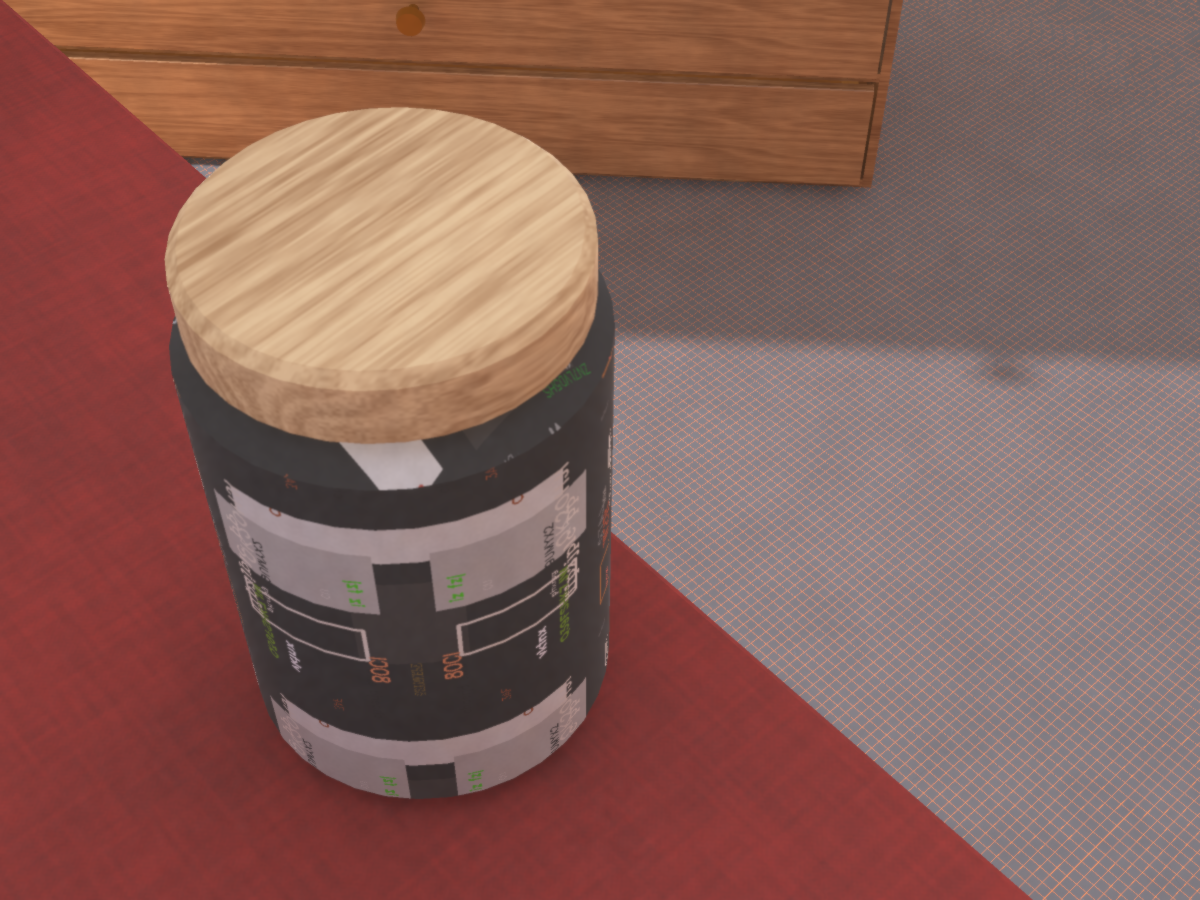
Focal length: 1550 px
est. distance the jar seen at x=404, y=439 to the point at x=208, y=539	13.5 cm.
real distance the point at x=354, y=611 to the point at x=446, y=508	3.0 cm.
the point at x=354, y=611 depth (from camera)	25.1 cm.
